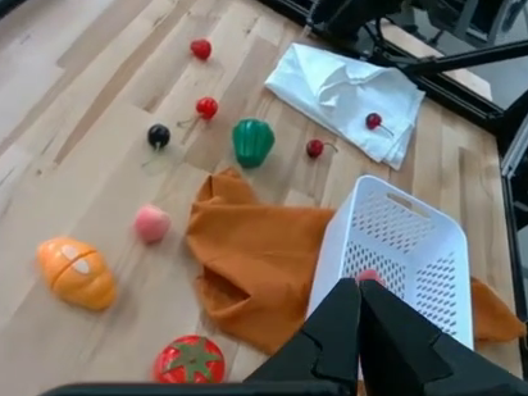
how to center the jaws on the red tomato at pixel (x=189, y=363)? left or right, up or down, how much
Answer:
Correction is 12 cm left and 15 cm down.
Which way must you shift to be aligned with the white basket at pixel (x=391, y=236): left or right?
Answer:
It's right for the white basket.
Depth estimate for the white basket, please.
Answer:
I'd say 51 cm.
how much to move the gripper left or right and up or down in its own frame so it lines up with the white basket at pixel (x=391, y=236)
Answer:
Shift 7 cm right and 13 cm down.
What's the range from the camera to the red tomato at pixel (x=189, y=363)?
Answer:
32 cm, roughly.
